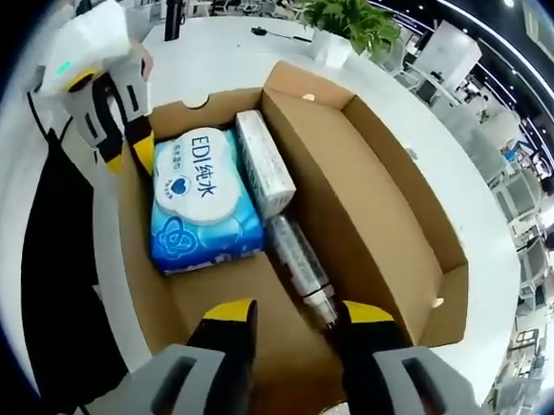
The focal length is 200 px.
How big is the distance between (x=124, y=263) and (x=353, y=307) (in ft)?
0.451

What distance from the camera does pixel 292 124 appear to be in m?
0.177

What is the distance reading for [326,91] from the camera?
0.245 meters

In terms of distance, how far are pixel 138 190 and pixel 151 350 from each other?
0.137 metres

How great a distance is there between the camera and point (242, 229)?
0.160 meters

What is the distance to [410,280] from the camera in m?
0.137

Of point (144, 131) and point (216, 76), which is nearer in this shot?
point (144, 131)

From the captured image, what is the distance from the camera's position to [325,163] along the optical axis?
16.2cm

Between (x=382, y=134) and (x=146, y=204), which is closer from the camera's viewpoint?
(x=146, y=204)

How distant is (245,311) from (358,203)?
0.389ft

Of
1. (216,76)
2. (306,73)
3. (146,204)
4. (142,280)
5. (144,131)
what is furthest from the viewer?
(216,76)

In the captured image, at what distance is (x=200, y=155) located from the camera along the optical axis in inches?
6.90

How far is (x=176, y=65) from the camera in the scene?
0.394 metres

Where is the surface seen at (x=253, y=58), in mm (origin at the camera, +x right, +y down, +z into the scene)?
(-76, -439, 471)

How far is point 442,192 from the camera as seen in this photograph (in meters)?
0.353

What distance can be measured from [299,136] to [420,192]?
0.177 meters

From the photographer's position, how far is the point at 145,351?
130mm

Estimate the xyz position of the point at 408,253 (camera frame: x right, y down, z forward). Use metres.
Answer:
(0.125, 0.043, 0.158)

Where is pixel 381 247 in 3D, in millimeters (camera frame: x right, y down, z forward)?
(81, 31, 138)

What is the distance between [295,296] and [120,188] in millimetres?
185

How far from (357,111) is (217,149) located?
22.0cm

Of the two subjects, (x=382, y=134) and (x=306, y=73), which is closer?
(x=306, y=73)

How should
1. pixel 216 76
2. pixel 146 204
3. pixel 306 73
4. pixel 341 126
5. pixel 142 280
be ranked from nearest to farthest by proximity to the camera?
pixel 142 280 → pixel 146 204 → pixel 306 73 → pixel 341 126 → pixel 216 76
